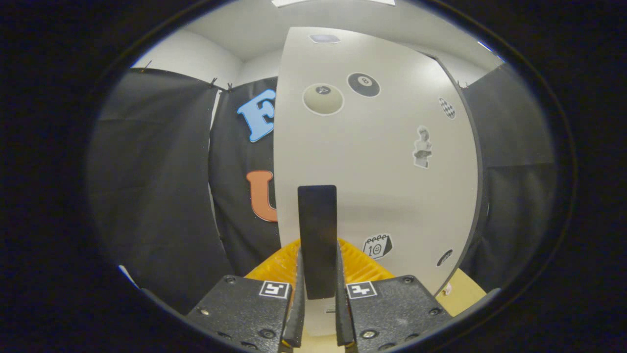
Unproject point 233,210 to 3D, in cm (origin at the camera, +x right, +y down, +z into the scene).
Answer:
(-47.1, 20.2, 77.5)

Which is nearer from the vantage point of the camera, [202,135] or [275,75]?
[202,135]

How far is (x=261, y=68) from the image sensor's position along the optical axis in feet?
3.966

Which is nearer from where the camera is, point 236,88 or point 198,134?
point 198,134

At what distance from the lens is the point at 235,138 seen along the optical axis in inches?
31.77

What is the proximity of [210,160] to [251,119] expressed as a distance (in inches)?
14.45

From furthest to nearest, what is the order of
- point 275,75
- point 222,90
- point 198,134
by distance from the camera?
point 275,75 → point 222,90 → point 198,134

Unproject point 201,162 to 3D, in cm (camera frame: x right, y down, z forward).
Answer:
(-66.1, -10.7, 70.4)

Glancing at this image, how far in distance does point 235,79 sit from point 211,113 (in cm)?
97.2

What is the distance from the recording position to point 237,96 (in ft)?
2.703

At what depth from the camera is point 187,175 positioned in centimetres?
61.9

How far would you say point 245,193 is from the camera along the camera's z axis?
782 mm

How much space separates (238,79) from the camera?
4.091 ft

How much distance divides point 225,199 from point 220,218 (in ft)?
0.501

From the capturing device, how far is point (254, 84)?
817 mm

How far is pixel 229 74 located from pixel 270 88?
3.263ft

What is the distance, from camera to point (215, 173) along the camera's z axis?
2.546ft

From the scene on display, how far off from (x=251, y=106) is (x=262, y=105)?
0.082 meters

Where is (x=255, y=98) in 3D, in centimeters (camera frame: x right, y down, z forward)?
(-38.5, -56.5, 80.0)

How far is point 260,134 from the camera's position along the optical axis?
0.795 metres

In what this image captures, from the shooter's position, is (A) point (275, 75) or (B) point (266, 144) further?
(A) point (275, 75)

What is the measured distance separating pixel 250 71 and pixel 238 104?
3.166ft

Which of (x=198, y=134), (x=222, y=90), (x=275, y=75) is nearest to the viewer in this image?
(x=198, y=134)
